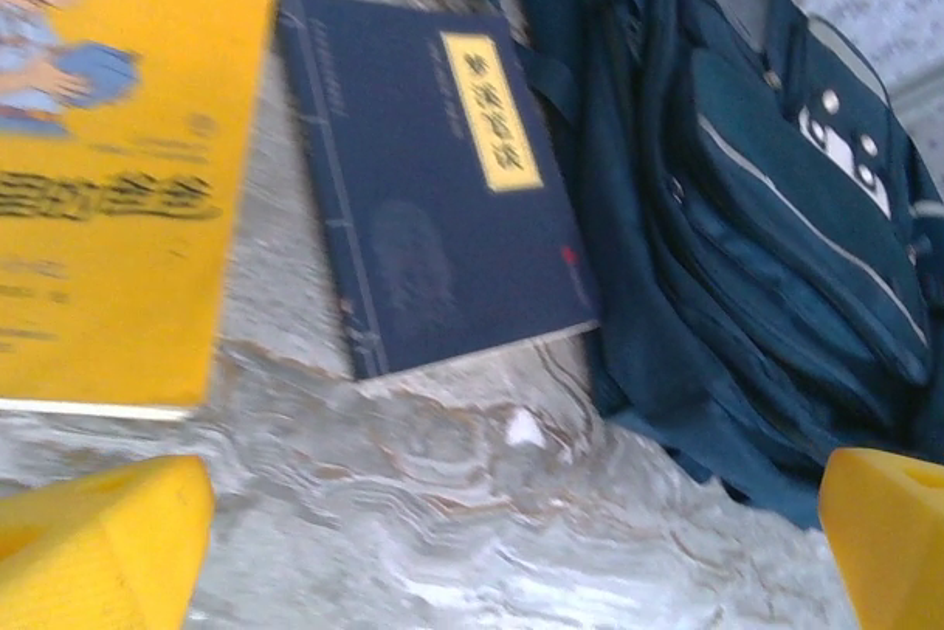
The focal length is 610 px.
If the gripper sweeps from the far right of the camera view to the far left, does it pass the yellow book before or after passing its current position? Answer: after
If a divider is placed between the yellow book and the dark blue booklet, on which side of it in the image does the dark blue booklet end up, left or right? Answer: right
